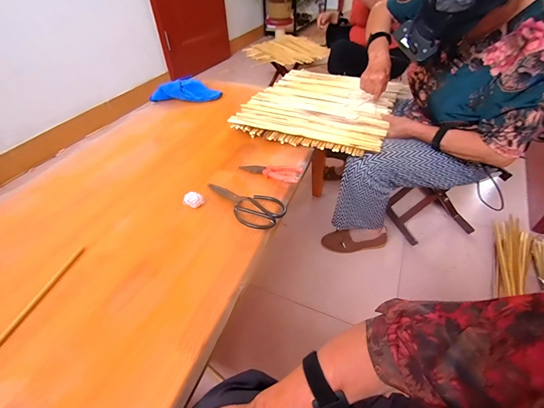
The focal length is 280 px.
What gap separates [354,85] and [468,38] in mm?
379

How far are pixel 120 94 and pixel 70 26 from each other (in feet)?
1.22

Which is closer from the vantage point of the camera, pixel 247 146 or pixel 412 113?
pixel 247 146

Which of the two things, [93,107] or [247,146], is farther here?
[93,107]

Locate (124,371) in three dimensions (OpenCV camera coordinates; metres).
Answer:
(-0.198, 0.225, 0.378)

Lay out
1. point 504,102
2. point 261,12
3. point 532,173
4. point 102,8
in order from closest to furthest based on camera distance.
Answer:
1. point 504,102
2. point 532,173
3. point 102,8
4. point 261,12

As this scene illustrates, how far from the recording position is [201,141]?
766 millimetres

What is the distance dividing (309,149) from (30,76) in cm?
149.7

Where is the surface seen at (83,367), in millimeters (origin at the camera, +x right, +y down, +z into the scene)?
(-249, 216, 373)

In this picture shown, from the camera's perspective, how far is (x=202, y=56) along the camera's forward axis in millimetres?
2145

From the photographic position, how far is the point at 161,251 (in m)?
0.51

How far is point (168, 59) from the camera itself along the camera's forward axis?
189.9 cm

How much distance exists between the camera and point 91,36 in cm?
150.6

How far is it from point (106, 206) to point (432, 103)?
0.84 m

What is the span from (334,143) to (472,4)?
359 mm

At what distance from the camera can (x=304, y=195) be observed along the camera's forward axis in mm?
1245

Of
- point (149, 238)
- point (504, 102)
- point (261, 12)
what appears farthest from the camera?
point (261, 12)

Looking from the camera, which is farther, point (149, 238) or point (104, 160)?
point (104, 160)

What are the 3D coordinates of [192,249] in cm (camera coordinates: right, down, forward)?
(-14.5, 8.4, 51.8)

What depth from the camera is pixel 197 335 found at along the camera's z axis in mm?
416

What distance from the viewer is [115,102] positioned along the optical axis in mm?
1681

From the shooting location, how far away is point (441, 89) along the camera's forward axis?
714mm

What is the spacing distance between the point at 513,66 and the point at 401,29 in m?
0.24
